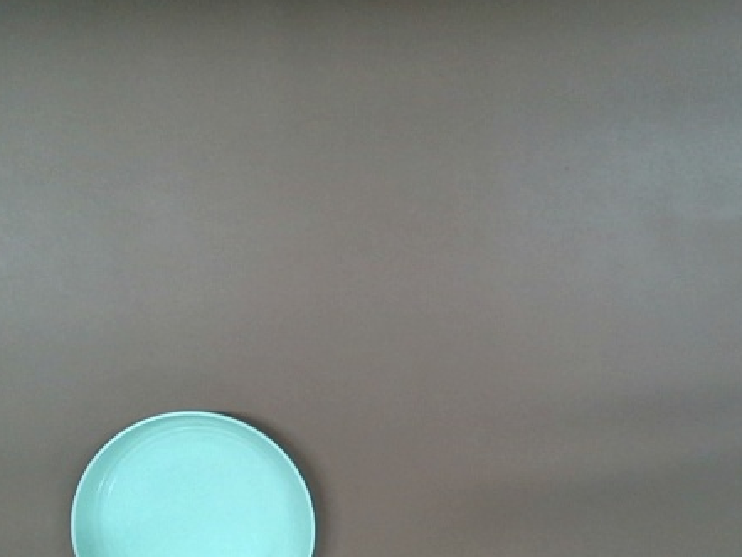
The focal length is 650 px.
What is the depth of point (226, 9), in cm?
50.7
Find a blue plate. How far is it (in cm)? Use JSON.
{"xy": [192, 515], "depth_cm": 55.3}
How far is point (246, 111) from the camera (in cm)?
51.7
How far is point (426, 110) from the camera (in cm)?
52.2
